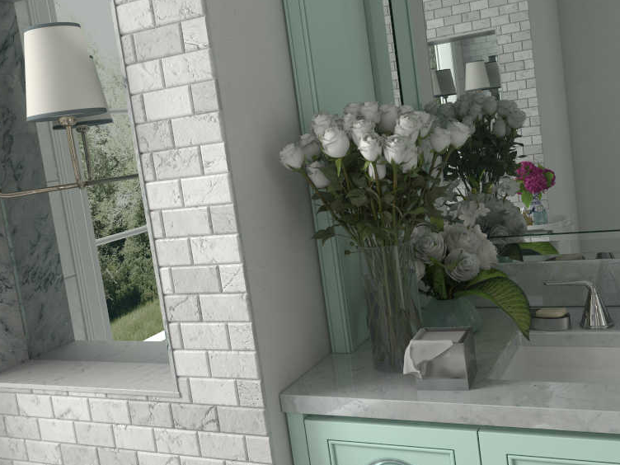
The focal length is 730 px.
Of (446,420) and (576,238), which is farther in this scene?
(576,238)

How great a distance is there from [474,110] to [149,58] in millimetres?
969

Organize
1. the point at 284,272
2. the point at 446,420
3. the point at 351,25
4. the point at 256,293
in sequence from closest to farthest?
the point at 446,420
the point at 256,293
the point at 284,272
the point at 351,25

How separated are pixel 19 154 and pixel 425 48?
4.00ft

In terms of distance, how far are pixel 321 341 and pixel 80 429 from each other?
0.67 m

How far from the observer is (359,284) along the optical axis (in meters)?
2.02

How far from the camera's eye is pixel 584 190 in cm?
202

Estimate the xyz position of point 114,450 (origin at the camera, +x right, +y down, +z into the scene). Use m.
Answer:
(-0.50, 0.56, 1.88)

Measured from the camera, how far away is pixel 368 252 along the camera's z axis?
1.71 metres

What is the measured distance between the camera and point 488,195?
84.1 inches

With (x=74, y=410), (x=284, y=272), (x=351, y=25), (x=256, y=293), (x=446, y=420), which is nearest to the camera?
(x=446, y=420)

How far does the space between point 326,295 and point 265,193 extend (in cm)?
37

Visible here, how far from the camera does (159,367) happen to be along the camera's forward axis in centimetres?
197

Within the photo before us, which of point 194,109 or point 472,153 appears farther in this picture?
point 472,153

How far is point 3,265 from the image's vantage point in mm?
2153

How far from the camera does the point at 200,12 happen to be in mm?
1529

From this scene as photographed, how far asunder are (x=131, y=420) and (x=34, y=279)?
1.94 feet

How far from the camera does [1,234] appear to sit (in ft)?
7.06

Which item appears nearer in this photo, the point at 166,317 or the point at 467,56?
the point at 166,317

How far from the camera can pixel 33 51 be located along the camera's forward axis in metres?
1.62

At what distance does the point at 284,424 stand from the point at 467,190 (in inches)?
35.1

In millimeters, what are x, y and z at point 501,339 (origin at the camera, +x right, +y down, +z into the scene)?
(490, 273, 1884)

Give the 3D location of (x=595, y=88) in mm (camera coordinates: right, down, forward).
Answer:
(763, -385, 1956)
